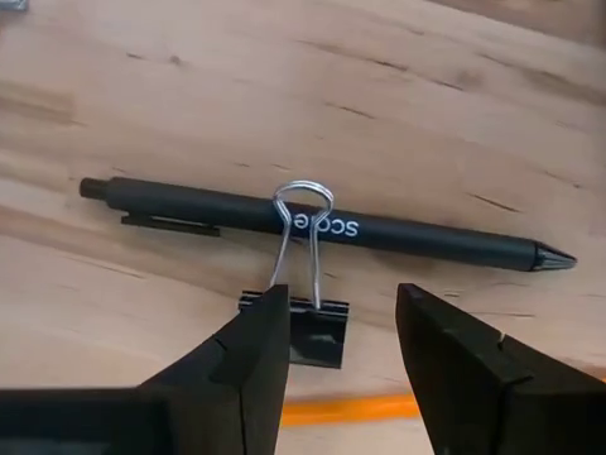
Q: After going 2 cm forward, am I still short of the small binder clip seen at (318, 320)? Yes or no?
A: no
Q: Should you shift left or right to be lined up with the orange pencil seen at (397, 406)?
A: right
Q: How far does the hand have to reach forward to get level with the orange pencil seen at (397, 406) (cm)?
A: 1.3 cm
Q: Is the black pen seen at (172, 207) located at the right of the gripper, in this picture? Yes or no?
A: no
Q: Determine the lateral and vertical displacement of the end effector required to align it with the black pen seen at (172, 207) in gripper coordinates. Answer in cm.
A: left: 5.0 cm, then up: 2.0 cm
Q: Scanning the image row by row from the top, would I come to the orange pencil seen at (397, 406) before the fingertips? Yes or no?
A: no
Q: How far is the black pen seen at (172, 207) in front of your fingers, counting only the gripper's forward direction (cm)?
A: 1.6 cm
